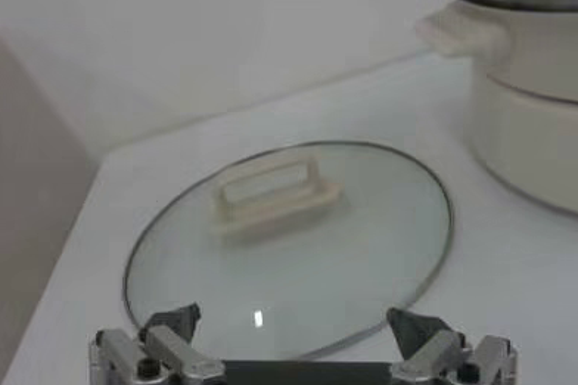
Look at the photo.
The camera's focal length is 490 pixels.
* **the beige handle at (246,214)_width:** 0.05 m
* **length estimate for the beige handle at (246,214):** 0.09 m
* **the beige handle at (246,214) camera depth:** 0.40 m
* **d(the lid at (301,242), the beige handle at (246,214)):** 0.05 m
